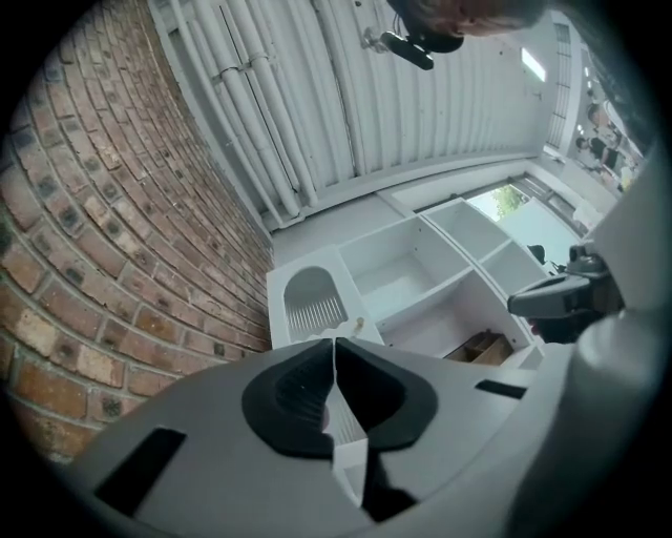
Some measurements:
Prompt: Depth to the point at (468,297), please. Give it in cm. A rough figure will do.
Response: Approximately 48 cm

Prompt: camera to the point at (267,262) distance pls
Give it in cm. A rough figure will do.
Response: Approximately 97 cm

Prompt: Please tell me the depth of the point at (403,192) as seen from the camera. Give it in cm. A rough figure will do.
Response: Approximately 136 cm

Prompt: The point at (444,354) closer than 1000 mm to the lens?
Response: Yes

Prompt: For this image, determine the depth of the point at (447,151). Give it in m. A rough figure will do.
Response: Approximately 1.44 m

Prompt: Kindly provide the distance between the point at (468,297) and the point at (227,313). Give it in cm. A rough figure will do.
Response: Approximately 85 cm

